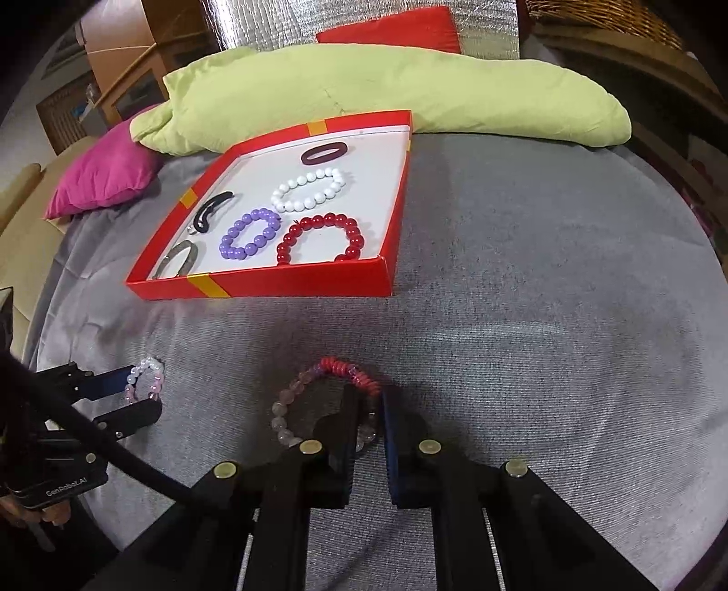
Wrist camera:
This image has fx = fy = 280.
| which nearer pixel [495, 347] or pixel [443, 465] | pixel [443, 465] |
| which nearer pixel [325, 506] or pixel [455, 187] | pixel [325, 506] |
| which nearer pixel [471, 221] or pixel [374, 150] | pixel [471, 221] |
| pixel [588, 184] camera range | 20.0 cm |
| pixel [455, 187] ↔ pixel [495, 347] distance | 15.0 cm |
